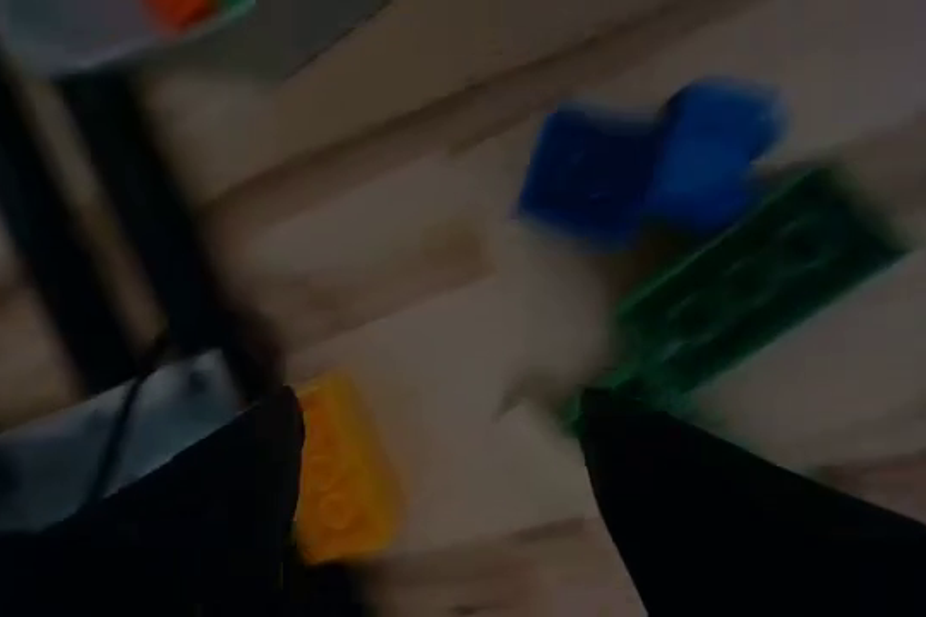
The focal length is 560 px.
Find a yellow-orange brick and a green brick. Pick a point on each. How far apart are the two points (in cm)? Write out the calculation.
Yellow-orange brick: pixel (343, 472), depth: about 19.9 cm
Green brick: pixel (753, 283), depth: about 14.6 cm
Difference in the image plane: about 13.1 cm
Depth difference = 19.9 - 14.6 = 5.3 cm
Straight-line distance = sqrt(difference in the image plane^2 + depth difference^2) = sqrt(13.1^2 + 5.3^2) = 14.1 cm
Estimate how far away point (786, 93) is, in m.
0.153
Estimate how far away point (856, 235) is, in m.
0.137
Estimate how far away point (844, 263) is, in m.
0.139
